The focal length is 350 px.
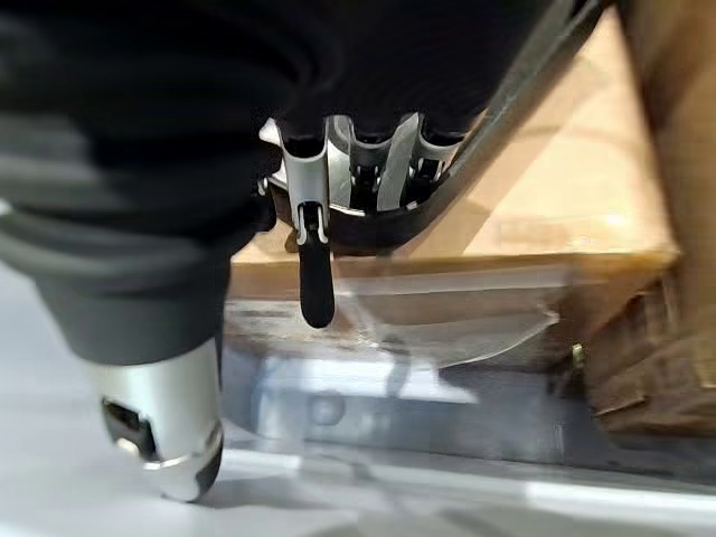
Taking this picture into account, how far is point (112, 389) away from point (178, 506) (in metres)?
0.088

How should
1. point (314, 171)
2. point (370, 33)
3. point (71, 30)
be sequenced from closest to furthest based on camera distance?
1. point (71, 30)
2. point (370, 33)
3. point (314, 171)

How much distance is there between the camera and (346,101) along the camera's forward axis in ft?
0.236

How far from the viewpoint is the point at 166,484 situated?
89mm

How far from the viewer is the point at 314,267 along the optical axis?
0.129 m

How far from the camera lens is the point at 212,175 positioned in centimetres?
5.0

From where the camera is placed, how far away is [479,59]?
0.216ft

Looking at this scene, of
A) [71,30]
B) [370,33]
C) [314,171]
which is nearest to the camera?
[71,30]

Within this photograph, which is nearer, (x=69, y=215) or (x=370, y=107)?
(x=69, y=215)

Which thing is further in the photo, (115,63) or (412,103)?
(412,103)

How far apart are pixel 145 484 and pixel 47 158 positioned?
0.151m

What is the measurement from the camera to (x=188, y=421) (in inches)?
3.07

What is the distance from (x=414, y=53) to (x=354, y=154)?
74 mm

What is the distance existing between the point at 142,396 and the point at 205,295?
2.6 cm

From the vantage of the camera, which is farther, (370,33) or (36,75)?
(370,33)

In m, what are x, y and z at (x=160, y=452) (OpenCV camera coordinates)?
(-0.041, 0.038, 0.080)

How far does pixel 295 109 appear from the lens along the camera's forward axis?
0.242ft

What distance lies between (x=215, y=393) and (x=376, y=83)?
7.4cm

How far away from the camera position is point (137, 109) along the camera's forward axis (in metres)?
0.041

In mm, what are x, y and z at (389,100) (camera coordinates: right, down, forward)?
(10, -38, 73)

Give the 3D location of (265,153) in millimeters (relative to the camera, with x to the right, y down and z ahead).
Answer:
(-12, -22, 58)

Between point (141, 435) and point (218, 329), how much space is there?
0.029 metres

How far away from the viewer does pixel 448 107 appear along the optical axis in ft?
0.260
